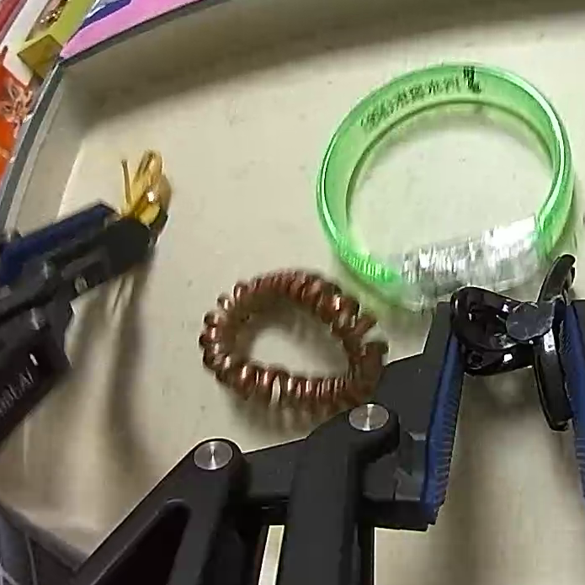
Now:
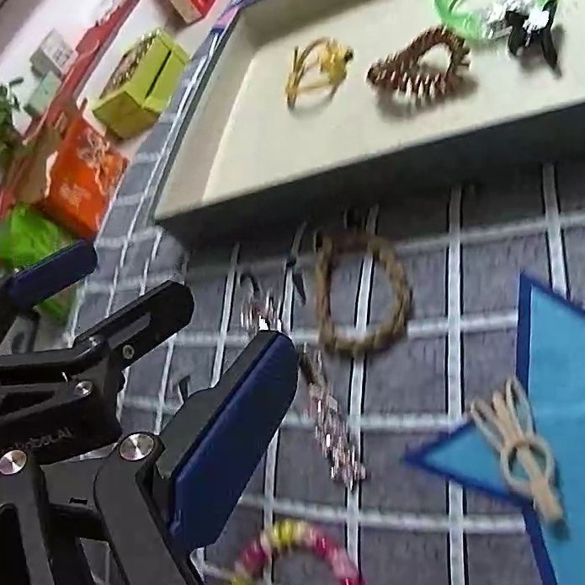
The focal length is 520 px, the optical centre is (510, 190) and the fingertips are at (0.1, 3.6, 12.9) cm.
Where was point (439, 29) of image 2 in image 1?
[312, 279]
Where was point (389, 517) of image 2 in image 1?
out of view
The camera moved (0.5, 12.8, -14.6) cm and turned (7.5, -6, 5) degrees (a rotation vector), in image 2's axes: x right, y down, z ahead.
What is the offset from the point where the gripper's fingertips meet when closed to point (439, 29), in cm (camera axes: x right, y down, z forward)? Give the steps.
In image 1: (312, 279)
Lens distortion: large, but it mostly cancels out here
Corrected for the turn = (312, 279) rotated by (-7.5, 6, -5) degrees = (378, 362)
Disparity in y = 362 - 29 = 333 px
Pixels from centre = 362 - 190 = 172 px
Depth = (focal length × move down - pixels from centre × move ahead) / disparity = (520 × 12.8 - 172 × (-14.6)) / 333 = (6656 - (-2511.2)) / 333 = 9167.2 / 333 = 27.5 cm
Right of the camera ≈ -3.9 cm
Down from the camera ≈ -8.8 cm
From the fingertips = (right, down, depth) - fingertips = (-3.9, -8.8, 27.5) - (0.1, 3.6, 12.9) = (-4.0, -12.4, 14.6) cm
Would the fingertips close on that exact spot? no
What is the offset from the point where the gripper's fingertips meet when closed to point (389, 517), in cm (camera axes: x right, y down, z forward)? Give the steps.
In image 1: out of view, so can't triangulate
Depth by eye ≈ 16.0 cm
Right of the camera ≈ -4.5 cm
Down from the camera ≈ 12.0 cm
From the fingertips = (right, down, depth) - fingertips = (-4.5, 12.0, 16.0) - (0.1, 3.6, 12.9) = (-4.6, 8.4, 3.1) cm
Would the fingertips close on that exact spot? no
